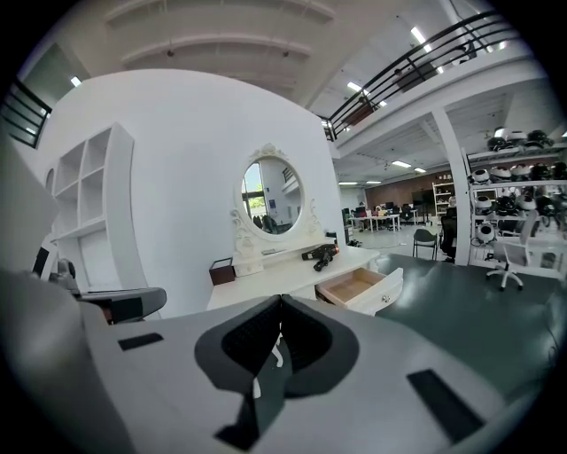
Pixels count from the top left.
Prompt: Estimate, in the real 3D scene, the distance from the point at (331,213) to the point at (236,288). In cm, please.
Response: 95.3 cm.

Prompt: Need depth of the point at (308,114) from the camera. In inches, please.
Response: 42.1 in.

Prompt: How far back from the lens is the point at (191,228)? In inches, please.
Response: 29.6 in.

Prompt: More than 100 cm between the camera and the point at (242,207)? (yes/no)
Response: No.

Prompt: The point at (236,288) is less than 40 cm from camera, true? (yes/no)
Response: No.

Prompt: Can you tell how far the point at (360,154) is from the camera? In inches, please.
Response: 120.1 in.

